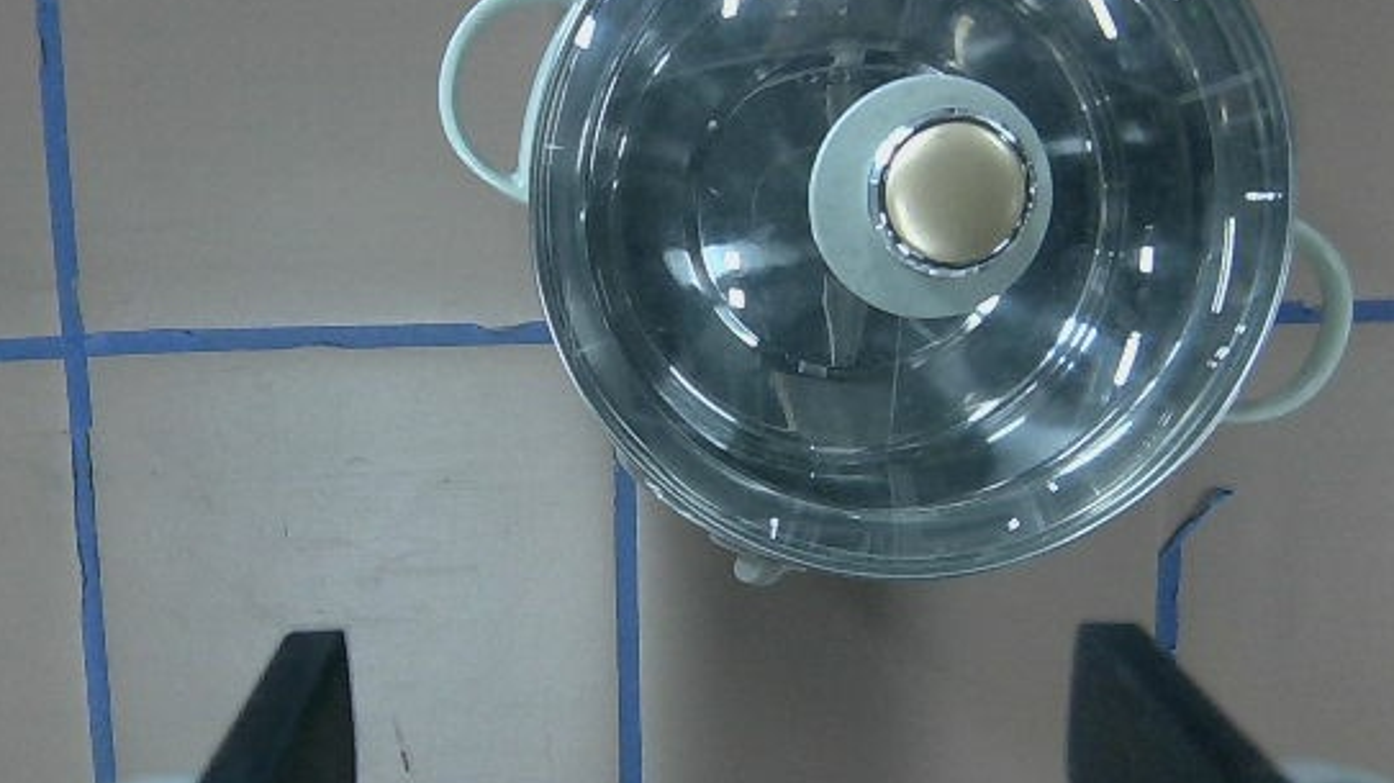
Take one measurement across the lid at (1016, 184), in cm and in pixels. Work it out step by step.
Real size ~ 23.6 cm
Opposite edges: (534, 228), (1291, 160)
Size in pixels = sqrt((1291 - 534)**2 + (228 - 160)**2) = 760 px
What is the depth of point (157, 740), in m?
0.541
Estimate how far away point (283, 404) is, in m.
0.523
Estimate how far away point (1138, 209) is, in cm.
40.5
